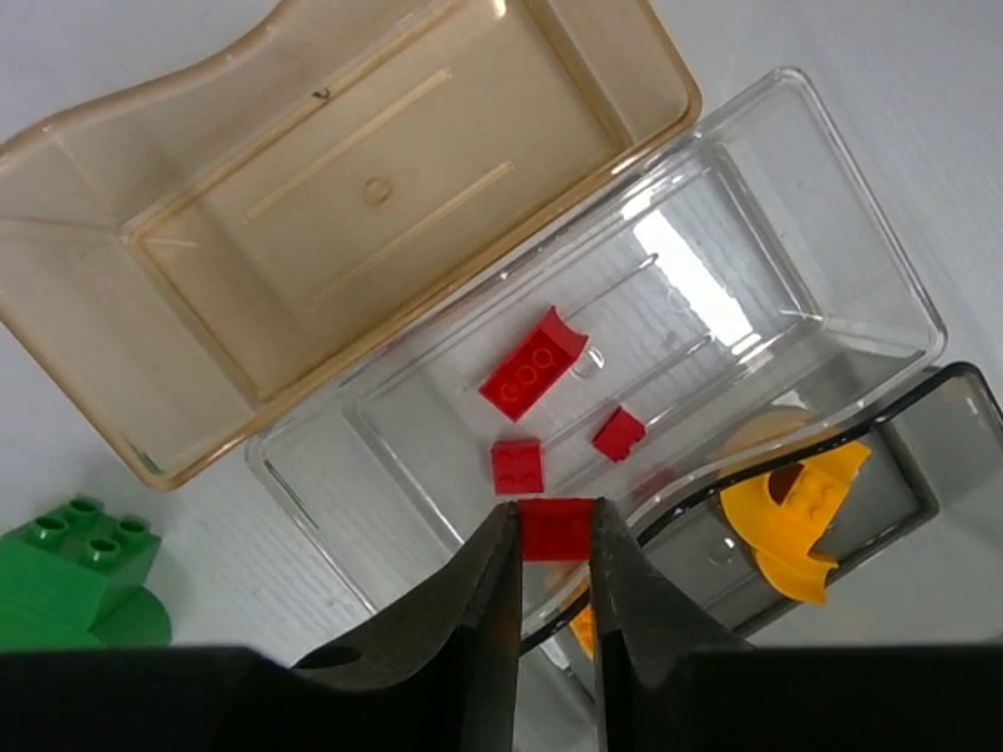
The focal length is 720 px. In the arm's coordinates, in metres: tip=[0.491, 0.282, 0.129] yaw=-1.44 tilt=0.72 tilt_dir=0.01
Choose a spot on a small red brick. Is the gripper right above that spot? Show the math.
Small red brick: pixel (555, 526)
Spot straight below the gripper: (558, 518)
Gap right in the picture ~ -0.001 m
Gap up in the picture ~ 0.000 m
Picture right, in the arm's axes = (cos(yaw), sin(yaw)) = (cos(-1.44), sin(-1.44)) = (0.130, -0.991)
Picture up, in the arm's axes = (-sin(yaw), cos(yaw)) = (0.991, 0.130)
Move = gap right * picture right + gap up * picture up = -0.001 * (0.130, -0.991) + 0.000 * (0.991, 0.130) = (0.000, 0.001) m
Goal = tip + move = (0.491, 0.282) + (0.000, 0.001) = (0.491, 0.283) m
Length of the move = sqrt(0.000**2 + 0.001**2) = 0.001 m
Lined up (within 0.02 m)? 0.001 < 0.02, so yes
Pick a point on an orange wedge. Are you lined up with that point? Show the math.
Orange wedge: pixel (798, 511)
Spot straight below the gripper: (558, 518)
Gap right in the picture ~ 0.083 m
Gap up in the picture ~ -0.024 m
Picture right, in the arm's axes = (cos(yaw), sin(yaw)) = (cos(-1.44), sin(-1.44)) = (0.130, -0.991)
Picture up, in the arm's axes = (-sin(yaw), cos(yaw)) = (0.991, 0.130)
Move = gap right * picture right + gap up * picture up = 0.083 * (0.130, -0.991) + (-0.024) * (0.991, 0.130) = (-0.013, -0.085) m
Goal = tip + move = (0.491, 0.282) + (-0.013, -0.085) = (0.478, 0.197) m
Length of the move = sqrt((-0.013)**2 + (-0.085)**2) = 0.086 m
Lined up (within 0.02 m)? 0.086 >= 0.02, so no
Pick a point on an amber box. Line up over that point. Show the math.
Amber box: pixel (327, 203)
Spot straight below the gripper: (558, 518)
Gap right in the picture ~ -0.064 m
Gap up in the picture ~ 0.076 m
Picture right, in the arm's axes = (cos(yaw), sin(yaw)) = (cos(-1.44), sin(-1.44)) = (0.130, -0.991)
Picture up, in the arm's axes = (-sin(yaw), cos(yaw)) = (0.991, 0.130)
Move = gap right * picture right + gap up * picture up = -0.064 * (0.130, -0.991) + 0.076 * (0.991, 0.130) = (0.067, 0.073) m
Goal = tip + move = (0.491, 0.282) + (0.067, 0.073) = (0.558, 0.355) m
Length of the move = sqrt(0.067**2 + 0.073**2) = 0.099 m
Already lined up (within 0.02 m)? 0.099 >= 0.02, so no
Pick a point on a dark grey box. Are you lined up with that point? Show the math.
Dark grey box: pixel (980, 530)
Spot straight below the gripper: (558, 518)
Gap right in the picture ~ 0.138 m
Gap up in the picture ~ -0.029 m
Picture right, in the arm's axes = (cos(yaw), sin(yaw)) = (cos(-1.44), sin(-1.44)) = (0.130, -0.991)
Picture up, in the arm's axes = (-sin(yaw), cos(yaw)) = (0.991, 0.130)
Move = gap right * picture right + gap up * picture up = 0.138 * (0.130, -0.991) + (-0.029) * (0.991, 0.130) = (-0.011, -0.141) m
Goal = tip + move = (0.491, 0.282) + (-0.011, -0.141) = (0.480, 0.141) m
Length of the move = sqrt((-0.011)**2 + (-0.141)**2) = 0.141 m
Lined up (within 0.02 m)? 0.141 >= 0.02, so no
